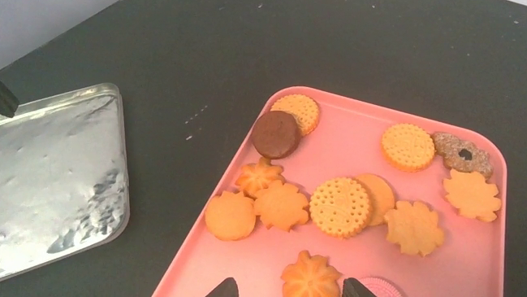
(1) Which of the orange cookie @ (406,140) or the dark brown cookie @ (274,136) would come nearer the other if slid rightward in the camera's view?
Solution: the dark brown cookie
(2) From the camera's view, would pushing the dark brown cookie @ (274,136) on its left side make it slide toward the orange cookie @ (406,140)?
Solution: yes
